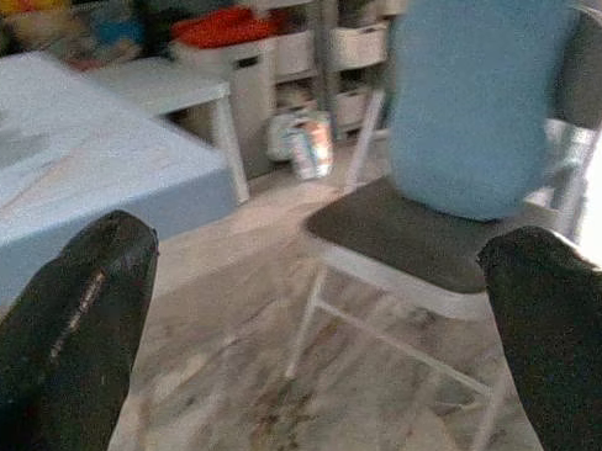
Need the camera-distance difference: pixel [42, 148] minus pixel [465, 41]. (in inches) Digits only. -17.0
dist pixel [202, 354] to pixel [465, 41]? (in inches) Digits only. 34.9
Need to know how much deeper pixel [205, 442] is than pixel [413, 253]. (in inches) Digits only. 7.3
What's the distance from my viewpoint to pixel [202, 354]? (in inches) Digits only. 47.7
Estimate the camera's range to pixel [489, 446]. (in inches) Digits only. 38.5
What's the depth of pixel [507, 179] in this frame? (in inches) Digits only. 34.1
